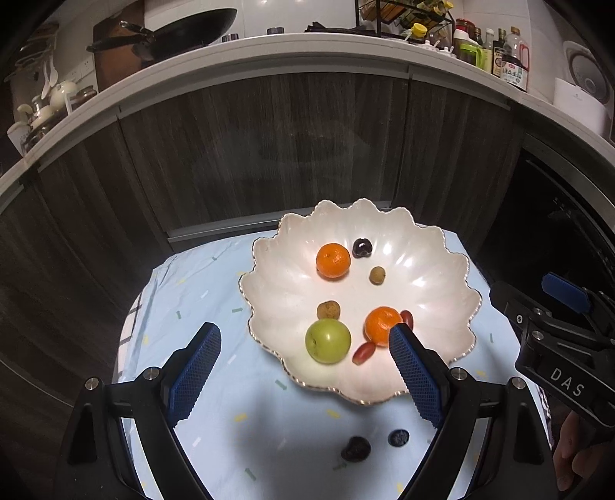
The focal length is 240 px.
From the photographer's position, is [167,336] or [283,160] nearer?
[167,336]

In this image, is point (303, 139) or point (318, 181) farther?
point (318, 181)

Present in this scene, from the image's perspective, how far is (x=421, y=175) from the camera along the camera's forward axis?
50.4 cm

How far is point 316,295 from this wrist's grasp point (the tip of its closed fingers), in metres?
0.184

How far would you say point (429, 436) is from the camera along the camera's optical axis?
17.6cm

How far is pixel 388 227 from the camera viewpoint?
0.343m

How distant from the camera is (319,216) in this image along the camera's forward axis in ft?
1.132

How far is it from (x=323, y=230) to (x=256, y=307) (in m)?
0.159

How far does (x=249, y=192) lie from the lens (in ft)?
1.599

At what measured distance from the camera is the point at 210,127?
1.204 ft

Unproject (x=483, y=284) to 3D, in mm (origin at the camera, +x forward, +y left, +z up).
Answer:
(293, -283, -36)

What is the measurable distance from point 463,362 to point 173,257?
482 millimetres

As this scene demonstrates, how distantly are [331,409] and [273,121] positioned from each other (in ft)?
1.507

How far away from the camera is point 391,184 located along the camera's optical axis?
51.8cm

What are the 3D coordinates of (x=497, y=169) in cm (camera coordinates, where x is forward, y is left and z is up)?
(49.0, -57.7, 27.5)

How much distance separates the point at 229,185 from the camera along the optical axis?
18.38 inches

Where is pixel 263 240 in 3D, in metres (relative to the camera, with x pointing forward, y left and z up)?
(0.302, 0.052, 0.027)

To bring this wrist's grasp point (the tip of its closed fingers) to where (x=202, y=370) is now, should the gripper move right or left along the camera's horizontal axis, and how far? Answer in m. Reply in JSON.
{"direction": "left", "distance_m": 0.043}

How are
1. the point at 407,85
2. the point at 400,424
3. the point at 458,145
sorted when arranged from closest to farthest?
1. the point at 400,424
2. the point at 407,85
3. the point at 458,145

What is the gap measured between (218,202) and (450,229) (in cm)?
68.5

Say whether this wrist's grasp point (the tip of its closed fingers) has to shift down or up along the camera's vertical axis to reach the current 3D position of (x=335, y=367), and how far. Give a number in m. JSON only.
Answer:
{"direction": "down", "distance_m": 0.080}

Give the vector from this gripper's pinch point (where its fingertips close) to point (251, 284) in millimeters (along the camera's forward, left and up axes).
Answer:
(133, 60, 9)

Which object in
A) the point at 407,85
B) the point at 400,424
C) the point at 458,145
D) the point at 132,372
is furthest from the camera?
the point at 458,145

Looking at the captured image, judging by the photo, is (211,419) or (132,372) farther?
(132,372)

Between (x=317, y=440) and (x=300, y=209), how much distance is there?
46.1cm

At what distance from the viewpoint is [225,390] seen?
0.748 feet

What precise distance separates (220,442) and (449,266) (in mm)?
352
